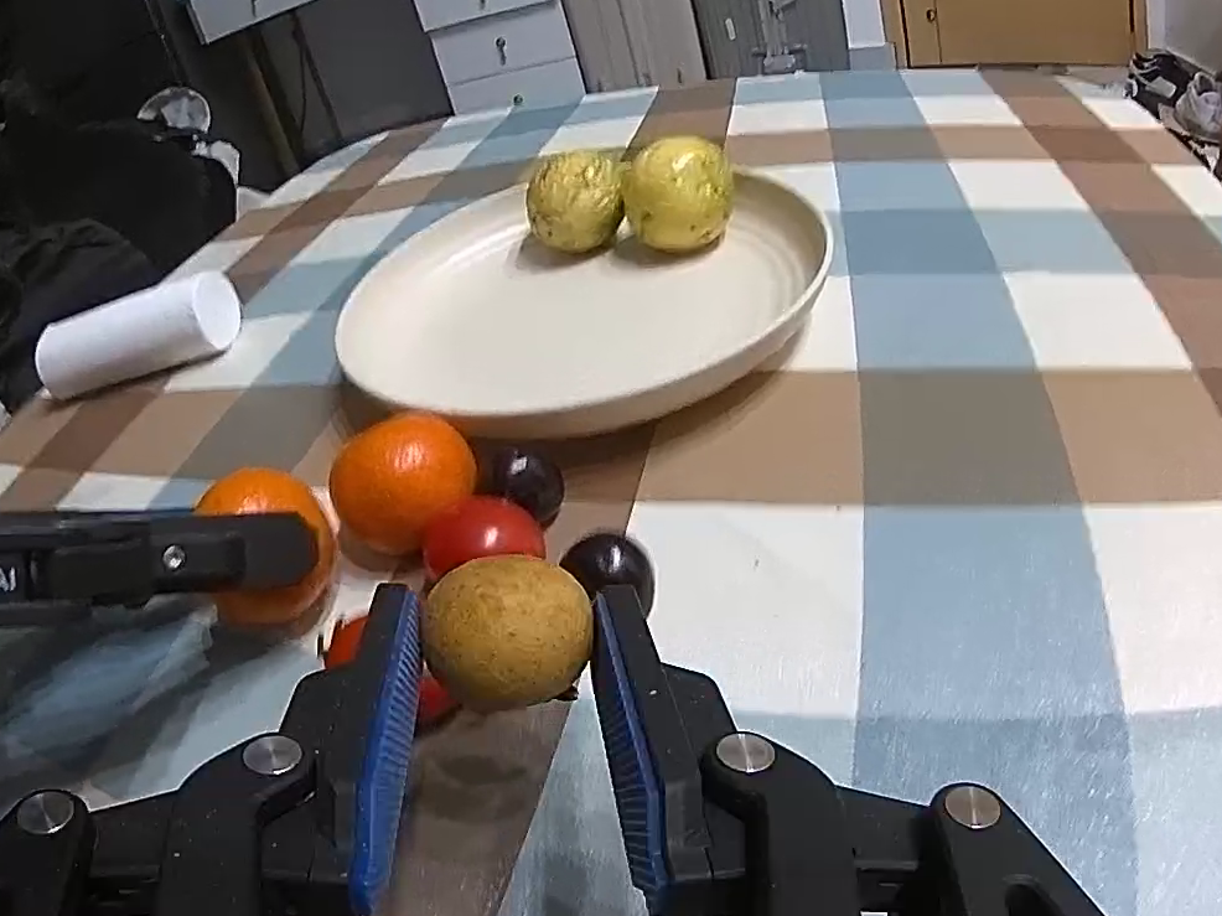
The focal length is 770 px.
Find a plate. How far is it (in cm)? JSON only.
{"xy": [477, 326], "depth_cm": 32.1}
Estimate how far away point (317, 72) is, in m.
2.263
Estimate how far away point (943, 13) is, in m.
1.765
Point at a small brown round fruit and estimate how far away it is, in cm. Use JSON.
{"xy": [505, 634], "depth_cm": 10.8}
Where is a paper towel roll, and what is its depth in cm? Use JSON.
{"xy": [181, 321], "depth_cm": 36.4}
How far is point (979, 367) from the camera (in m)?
0.219
